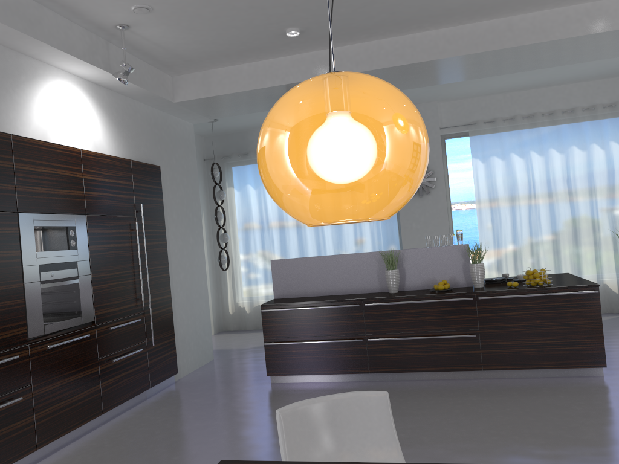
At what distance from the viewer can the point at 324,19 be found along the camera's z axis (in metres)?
4.93

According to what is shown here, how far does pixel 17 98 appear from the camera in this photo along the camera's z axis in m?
4.24

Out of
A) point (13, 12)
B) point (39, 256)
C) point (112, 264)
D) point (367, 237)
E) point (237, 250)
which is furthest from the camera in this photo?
point (237, 250)

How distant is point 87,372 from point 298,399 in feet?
6.25

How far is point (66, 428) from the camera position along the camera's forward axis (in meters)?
4.34

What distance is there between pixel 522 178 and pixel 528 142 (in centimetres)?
57

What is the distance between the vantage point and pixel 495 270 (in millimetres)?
8334

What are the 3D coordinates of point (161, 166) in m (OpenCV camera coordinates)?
(-1.75, -0.77, 6.33)

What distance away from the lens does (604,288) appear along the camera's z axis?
8031mm

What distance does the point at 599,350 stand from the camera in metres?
4.91

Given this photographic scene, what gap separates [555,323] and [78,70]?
16.2ft

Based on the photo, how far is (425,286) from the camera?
5.75 m

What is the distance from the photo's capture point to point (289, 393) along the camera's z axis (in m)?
5.32

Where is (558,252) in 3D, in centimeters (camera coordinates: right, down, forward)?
(379, 32, 816)

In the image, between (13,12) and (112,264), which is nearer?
(13,12)

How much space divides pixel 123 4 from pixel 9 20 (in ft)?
2.80

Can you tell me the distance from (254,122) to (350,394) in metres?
7.01

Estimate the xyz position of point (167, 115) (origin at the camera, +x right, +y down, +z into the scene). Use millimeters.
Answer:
(-1749, -1437, 6587)

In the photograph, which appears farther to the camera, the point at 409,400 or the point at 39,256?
the point at 409,400

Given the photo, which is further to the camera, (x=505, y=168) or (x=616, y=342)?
(x=505, y=168)

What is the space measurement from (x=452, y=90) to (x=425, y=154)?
736 centimetres

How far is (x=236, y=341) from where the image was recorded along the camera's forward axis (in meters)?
8.48

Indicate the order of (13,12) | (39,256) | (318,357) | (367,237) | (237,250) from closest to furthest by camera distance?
1. (13,12)
2. (39,256)
3. (318,357)
4. (367,237)
5. (237,250)
